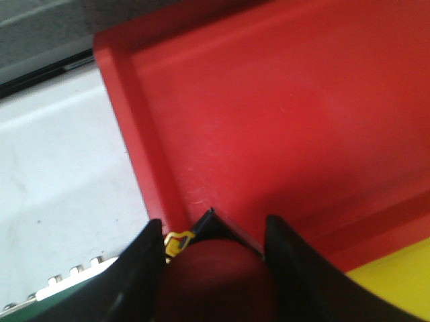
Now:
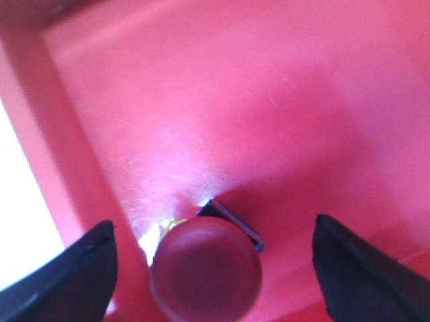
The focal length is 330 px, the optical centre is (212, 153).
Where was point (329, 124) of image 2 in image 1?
[319, 127]
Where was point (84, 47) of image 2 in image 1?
[158, 67]
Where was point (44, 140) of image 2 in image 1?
[134, 121]
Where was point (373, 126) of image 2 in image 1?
[348, 130]
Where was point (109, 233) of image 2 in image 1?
on the gripper
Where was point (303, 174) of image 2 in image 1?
[300, 158]
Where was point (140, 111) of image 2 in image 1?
[192, 111]
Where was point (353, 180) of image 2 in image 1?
[333, 164]
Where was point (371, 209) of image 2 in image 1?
[345, 184]
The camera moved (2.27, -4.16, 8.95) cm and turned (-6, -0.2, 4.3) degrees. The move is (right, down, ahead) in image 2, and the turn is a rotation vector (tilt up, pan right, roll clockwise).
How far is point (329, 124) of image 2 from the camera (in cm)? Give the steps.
Same point in image 1: (319, 127)
Lens distortion: small
With the camera's turn undone = (319, 127) rotated by (6, 0.2, -4.3) degrees = (318, 84)
Parallax in y = 84 - 124 = -40 px
Pixels from centre = 84 - 153 = -69 px
Depth = (focal length * move down - pixels from centre * move ahead) / parallax = (330 * (-4.16) - (-69) * 8.95) / (-40) = (-1372.8 - (-617.55)) / (-40) = -755.25 / (-40) = 18.9 cm
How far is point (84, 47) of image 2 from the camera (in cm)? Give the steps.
Same point in image 1: (158, 67)
Lens distortion: small
With the camera's turn undone = (158, 67) rotated by (6, 0.2, -4.3) degrees = (150, 33)
Parallax in x = 150 - 84 = 66 px
Pixels from centre = 150 - 212 = -62 px
Depth = (focal length * move right - pixels from centre * move ahead) / parallax = (330 * 2.27 - (-62) * 8.95) / 66 = (749.1 - (-554.9)) / 66 = 1304 / 66 = 19.8 cm
